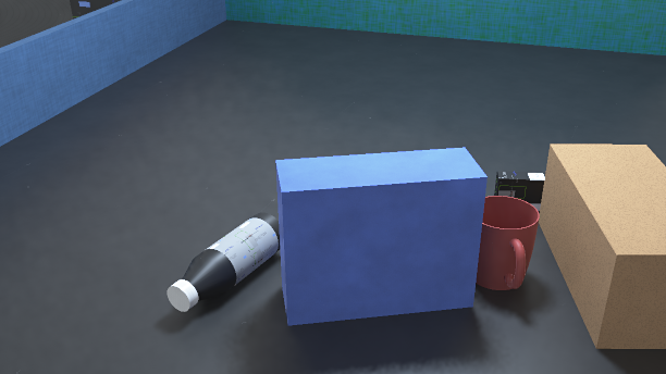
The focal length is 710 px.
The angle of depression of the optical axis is 27°.
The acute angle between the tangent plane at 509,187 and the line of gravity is 0°.
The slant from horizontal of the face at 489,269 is 83°.
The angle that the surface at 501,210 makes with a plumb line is 1°.
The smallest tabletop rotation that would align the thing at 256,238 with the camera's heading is 32°.
